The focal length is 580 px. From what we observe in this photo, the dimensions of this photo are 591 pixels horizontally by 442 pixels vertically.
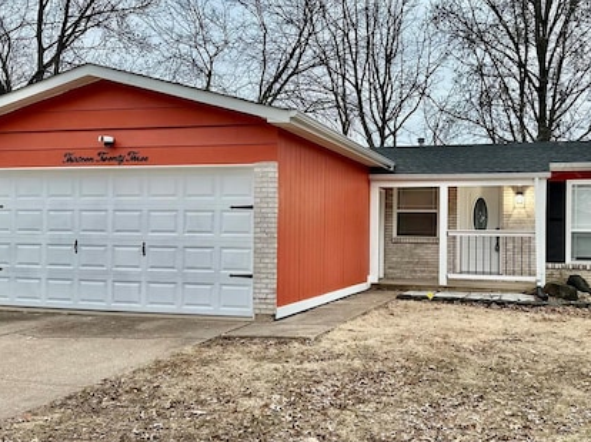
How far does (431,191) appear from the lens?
13.1 m

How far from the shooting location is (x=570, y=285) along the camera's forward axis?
35.8 feet

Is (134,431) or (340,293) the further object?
(340,293)

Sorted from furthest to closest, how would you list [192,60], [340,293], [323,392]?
[192,60] > [340,293] > [323,392]

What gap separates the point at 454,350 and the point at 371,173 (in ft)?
21.5

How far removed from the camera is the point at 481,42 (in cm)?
2002

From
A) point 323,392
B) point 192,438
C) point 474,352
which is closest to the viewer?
point 192,438

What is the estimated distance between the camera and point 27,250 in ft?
31.3

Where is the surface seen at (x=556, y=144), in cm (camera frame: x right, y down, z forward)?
(598, -176, 1288)

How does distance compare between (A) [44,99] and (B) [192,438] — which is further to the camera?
(A) [44,99]

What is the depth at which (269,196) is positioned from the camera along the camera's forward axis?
26.3 feet

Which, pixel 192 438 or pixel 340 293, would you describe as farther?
pixel 340 293

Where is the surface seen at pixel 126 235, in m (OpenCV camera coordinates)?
(-2.50, 0.22, 8.98)

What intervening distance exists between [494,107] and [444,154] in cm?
919

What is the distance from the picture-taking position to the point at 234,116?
830cm

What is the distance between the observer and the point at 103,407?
4.61m

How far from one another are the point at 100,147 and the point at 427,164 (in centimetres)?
672

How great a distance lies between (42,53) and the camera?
2020 cm

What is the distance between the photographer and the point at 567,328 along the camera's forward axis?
7740 millimetres

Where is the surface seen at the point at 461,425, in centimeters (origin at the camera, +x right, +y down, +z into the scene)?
(119, 147, 408)

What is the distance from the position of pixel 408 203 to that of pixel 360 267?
2391mm

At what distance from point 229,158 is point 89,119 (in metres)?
2.41

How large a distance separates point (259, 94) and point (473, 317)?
1596 cm
